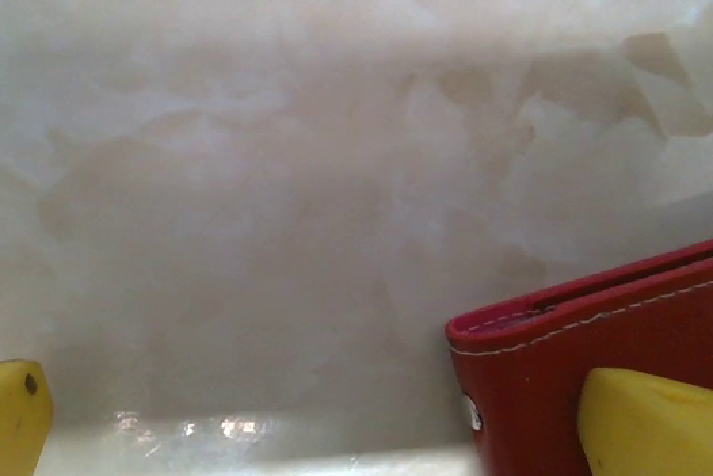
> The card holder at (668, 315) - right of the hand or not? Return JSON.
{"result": true}
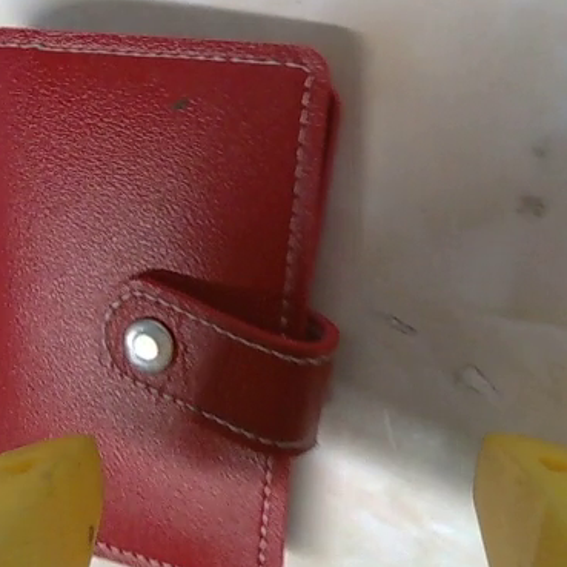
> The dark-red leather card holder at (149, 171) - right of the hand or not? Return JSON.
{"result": false}
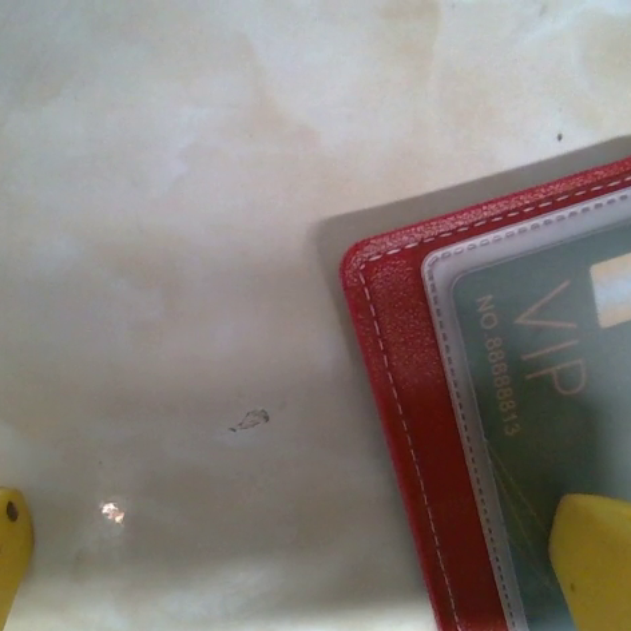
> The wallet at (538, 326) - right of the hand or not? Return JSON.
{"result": true}
